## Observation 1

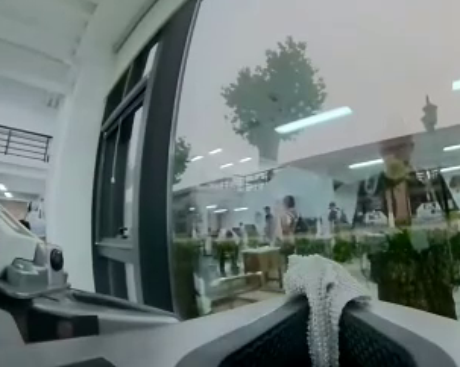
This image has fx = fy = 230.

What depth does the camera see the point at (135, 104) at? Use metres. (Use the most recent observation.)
Estimated at 1.261m.
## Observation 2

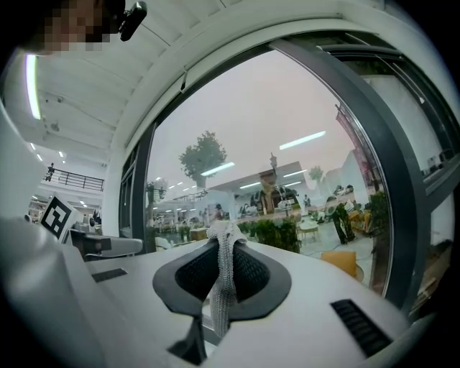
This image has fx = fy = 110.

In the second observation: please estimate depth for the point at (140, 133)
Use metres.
About 0.944m.
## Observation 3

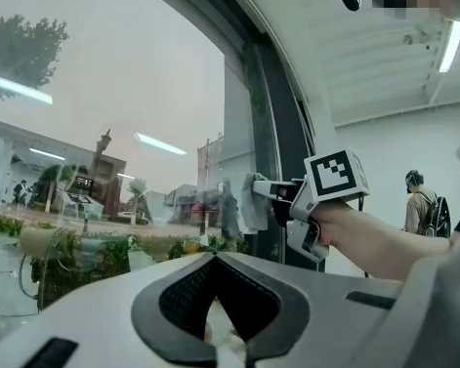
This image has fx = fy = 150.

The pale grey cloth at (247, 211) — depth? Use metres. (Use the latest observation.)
About 0.306m from the camera.
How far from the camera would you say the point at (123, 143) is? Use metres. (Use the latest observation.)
Roughly 0.322m.
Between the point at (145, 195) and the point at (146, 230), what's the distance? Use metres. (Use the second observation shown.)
Just about 0.349m.
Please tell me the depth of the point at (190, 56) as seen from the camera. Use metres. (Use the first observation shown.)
1.159m or so.
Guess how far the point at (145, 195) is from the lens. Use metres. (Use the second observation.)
Somewhere near 0.962m.
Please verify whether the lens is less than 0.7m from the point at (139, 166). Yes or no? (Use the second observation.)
no
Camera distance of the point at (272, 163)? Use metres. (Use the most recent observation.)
About 0.623m.
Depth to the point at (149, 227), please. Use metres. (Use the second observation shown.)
Looks like 0.896m.
